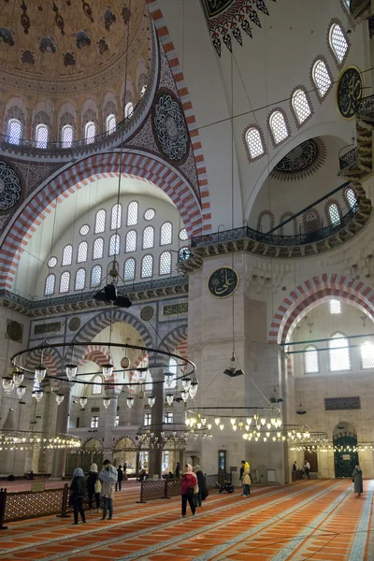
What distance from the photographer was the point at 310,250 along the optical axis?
1427cm

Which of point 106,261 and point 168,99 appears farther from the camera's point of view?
point 106,261

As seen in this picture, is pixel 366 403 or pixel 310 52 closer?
pixel 310 52

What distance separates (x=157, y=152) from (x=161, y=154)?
197 millimetres

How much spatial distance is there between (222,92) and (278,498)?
32.5 ft

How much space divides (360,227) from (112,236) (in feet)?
33.9

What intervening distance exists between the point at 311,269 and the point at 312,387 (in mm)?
7806

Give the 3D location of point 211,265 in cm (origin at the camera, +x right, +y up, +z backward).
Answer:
(68, 42, -1475)

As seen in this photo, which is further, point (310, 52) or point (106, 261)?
point (106, 261)

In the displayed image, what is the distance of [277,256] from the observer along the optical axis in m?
14.6

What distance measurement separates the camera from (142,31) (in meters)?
17.0

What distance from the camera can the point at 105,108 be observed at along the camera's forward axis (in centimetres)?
1933

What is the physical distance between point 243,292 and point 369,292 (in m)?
3.10

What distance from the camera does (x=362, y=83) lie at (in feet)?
28.7

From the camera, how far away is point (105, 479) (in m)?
7.21

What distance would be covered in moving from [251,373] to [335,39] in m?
7.91

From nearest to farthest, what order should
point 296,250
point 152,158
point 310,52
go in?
point 310,52, point 296,250, point 152,158

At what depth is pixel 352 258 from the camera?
13.4m

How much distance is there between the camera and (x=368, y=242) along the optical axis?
1268 cm

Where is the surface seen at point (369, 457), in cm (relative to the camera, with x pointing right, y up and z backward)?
(646, -626, -1906)

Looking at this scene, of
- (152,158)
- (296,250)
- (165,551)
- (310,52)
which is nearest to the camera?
(165,551)

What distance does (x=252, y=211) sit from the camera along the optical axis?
14.6 m

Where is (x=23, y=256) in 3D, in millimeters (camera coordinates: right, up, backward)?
(-6220, 909, -20578)
